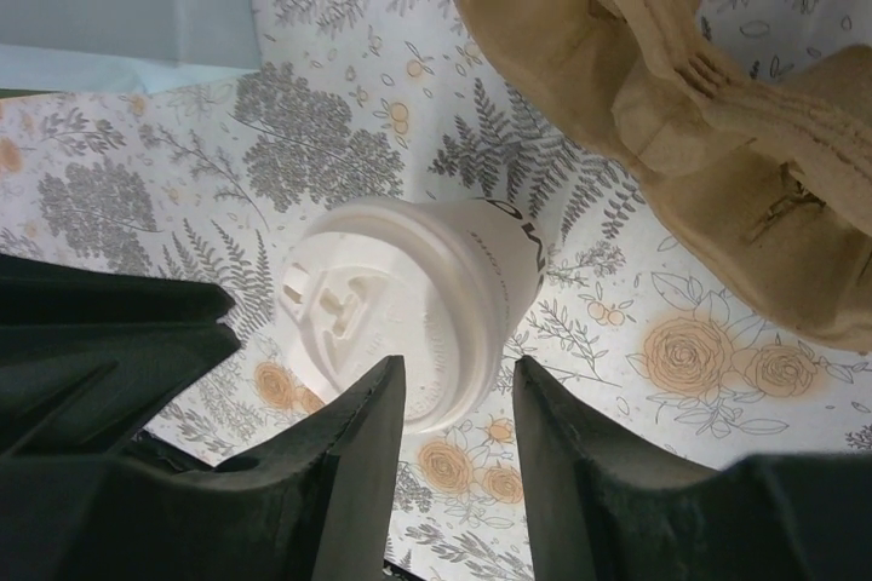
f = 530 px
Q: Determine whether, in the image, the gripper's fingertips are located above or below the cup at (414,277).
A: Below.
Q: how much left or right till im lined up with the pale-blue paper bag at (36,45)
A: 17.3cm to the left.
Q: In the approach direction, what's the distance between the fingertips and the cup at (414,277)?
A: About 3.0cm.
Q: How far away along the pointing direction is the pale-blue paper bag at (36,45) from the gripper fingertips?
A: About 13.3cm.
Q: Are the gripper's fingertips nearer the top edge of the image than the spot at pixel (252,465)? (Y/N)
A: Y.
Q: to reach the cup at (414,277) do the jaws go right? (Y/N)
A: N.
